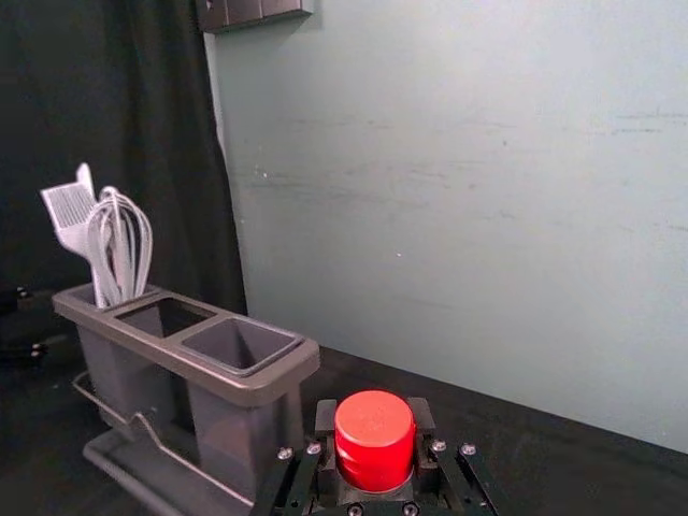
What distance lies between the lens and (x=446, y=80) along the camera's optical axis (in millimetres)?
672

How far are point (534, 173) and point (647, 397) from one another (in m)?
0.39

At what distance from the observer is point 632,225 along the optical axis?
1.951ft

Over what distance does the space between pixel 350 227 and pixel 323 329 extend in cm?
26.2

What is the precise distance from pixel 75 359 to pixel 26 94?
19.73 inches

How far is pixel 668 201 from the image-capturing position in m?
0.56

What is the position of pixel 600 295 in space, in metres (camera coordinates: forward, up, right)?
(0.645, -0.055, 0.394)

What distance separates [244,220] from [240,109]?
0.25 metres

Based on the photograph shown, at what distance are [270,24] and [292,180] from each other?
299mm

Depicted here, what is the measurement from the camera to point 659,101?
540mm

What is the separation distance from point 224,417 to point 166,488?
6.07 inches

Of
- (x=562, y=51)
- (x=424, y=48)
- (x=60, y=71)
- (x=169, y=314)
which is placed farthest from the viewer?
(x=60, y=71)

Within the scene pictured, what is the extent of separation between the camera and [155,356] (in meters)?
0.26

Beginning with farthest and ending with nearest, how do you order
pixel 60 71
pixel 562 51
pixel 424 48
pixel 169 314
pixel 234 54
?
1. pixel 234 54
2. pixel 60 71
3. pixel 424 48
4. pixel 562 51
5. pixel 169 314

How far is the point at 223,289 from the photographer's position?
1.03m

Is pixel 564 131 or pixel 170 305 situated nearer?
pixel 170 305

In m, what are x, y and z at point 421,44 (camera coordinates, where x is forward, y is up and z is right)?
(0.676, 0.345, 0.126)

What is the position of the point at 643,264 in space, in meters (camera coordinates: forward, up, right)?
(0.602, -0.008, 0.431)

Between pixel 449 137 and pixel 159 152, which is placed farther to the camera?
pixel 159 152

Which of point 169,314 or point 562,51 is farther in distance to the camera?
point 562,51

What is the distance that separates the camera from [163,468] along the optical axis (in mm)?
359

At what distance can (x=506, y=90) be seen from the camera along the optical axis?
63.2 cm

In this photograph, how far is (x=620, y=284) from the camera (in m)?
0.62
